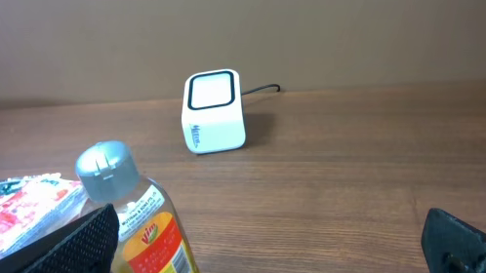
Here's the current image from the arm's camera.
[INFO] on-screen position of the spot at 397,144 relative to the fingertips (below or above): above
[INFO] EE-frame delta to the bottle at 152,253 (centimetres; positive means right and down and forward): -7.5, +9.6, +7.1
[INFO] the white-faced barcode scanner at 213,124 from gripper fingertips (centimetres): 36.7
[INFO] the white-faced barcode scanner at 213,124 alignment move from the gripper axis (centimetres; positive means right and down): -8.3, +13.9
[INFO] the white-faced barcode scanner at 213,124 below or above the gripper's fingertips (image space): above
